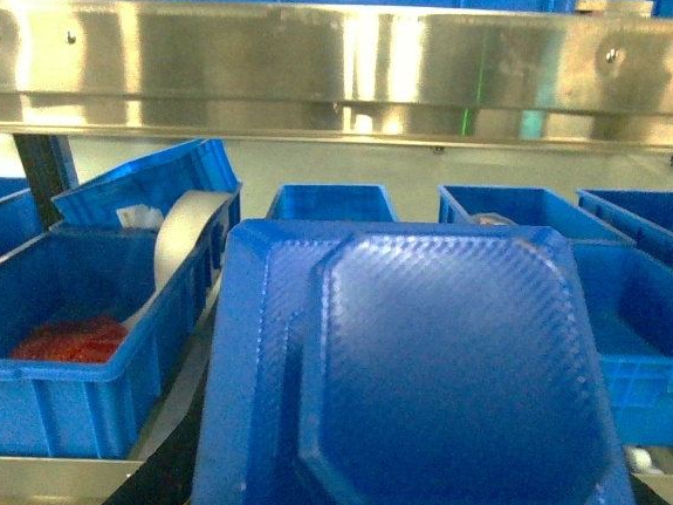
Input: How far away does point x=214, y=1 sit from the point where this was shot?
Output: Approximately 0.315 metres.
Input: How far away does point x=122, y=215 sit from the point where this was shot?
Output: Approximately 1.090 metres.
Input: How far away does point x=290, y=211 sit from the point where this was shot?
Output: Approximately 1.517 metres.
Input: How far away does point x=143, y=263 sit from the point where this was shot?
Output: Approximately 1.069 metres.
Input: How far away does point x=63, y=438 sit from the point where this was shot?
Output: Approximately 0.596 metres.
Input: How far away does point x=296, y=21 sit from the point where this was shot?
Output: Approximately 0.317 metres.
